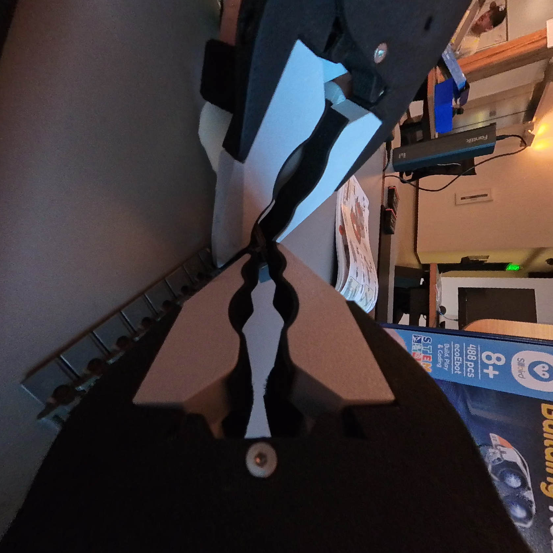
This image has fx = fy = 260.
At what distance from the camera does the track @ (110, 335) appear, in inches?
4.1in
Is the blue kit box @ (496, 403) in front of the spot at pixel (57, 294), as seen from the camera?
No
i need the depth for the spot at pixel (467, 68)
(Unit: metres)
2.671m
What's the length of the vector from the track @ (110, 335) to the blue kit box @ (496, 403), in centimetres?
41.0cm
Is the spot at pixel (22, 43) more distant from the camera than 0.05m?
Yes
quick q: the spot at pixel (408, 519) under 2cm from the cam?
No
